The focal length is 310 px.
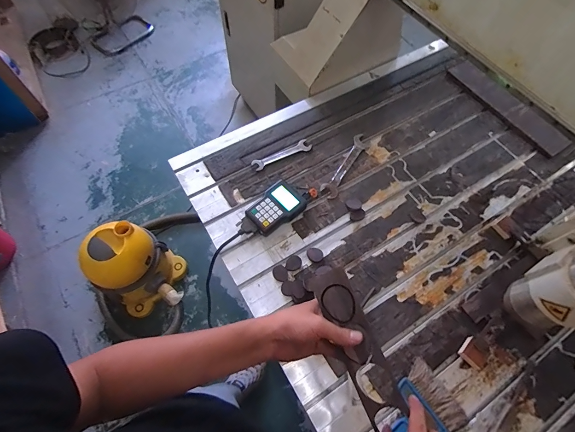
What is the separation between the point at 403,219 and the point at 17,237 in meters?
1.807

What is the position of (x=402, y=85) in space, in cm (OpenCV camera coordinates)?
(40.7, -46.3, 110.7)

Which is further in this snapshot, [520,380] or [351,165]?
[351,165]

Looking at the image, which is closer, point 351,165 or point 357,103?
point 351,165

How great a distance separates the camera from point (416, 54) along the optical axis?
117.8 centimetres

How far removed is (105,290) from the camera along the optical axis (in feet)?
4.215

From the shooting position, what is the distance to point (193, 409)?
419 millimetres

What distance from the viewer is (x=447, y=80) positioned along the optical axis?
112.4cm

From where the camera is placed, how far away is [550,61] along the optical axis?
1.922 feet

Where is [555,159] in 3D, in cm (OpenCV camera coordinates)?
(83.9, -17.8, 97.3)

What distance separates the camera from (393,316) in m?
0.750

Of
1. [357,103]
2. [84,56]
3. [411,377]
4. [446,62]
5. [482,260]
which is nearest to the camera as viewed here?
[411,377]

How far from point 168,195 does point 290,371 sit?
4.318 ft

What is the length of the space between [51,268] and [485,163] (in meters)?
1.921

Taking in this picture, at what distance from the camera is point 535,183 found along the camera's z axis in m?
0.932

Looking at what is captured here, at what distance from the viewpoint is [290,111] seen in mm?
1034

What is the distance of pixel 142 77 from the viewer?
2188mm

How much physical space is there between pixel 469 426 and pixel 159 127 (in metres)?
2.053

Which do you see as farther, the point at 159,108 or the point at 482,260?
the point at 159,108

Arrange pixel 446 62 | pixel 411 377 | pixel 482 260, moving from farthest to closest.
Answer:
pixel 446 62, pixel 482 260, pixel 411 377

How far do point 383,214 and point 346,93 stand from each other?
0.462 m

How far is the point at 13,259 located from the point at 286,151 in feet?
4.940

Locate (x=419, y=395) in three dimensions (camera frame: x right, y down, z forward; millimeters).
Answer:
(281, 381, 663)
